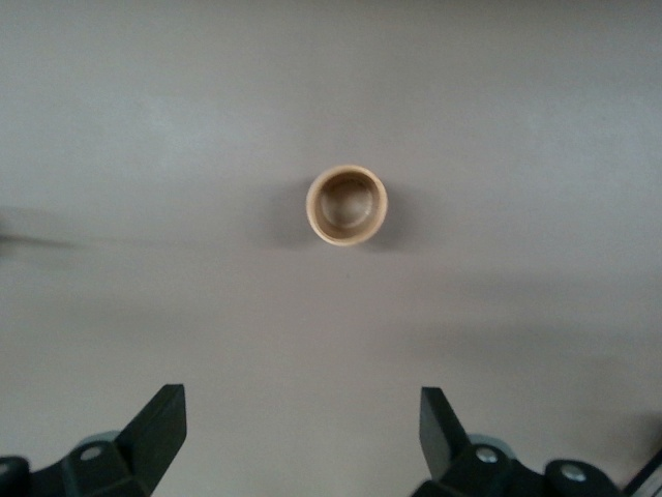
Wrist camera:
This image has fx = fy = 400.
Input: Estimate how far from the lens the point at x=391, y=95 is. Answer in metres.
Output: Looks like 0.505 metres.
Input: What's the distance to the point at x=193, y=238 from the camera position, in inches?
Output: Looks like 21.6 inches.
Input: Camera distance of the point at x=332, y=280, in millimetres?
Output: Its depth is about 550 millimetres.
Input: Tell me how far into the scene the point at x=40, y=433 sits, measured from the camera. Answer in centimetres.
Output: Maybe 61.0 centimetres.
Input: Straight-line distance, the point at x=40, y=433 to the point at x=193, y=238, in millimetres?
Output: That's roughly 399 millimetres.
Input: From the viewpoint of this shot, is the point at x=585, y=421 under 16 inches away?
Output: no
